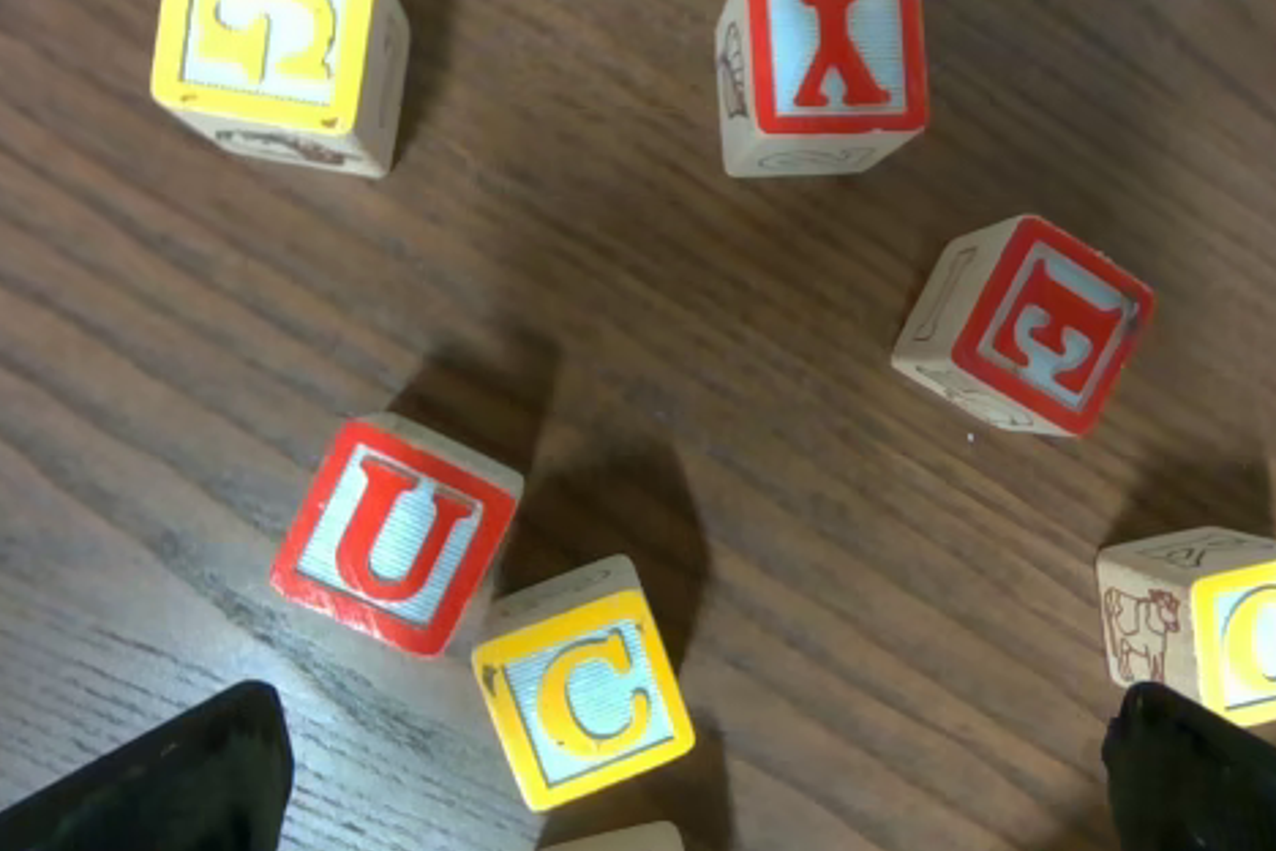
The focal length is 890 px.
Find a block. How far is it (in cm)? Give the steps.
Pixel: (571, 666)
Edge pixels: (490, 716), (664, 651)
Size in pixels = sqrt((664 - 490)^2 + (716 - 651)^2) = 186 px
True size: about 3.0 cm
Distance = focal length * true size / size in pixels = 890 * 3.0 / 186 = 14.4 cm
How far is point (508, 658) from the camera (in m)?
0.143
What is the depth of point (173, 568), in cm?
16.4
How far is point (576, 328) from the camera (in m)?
0.173
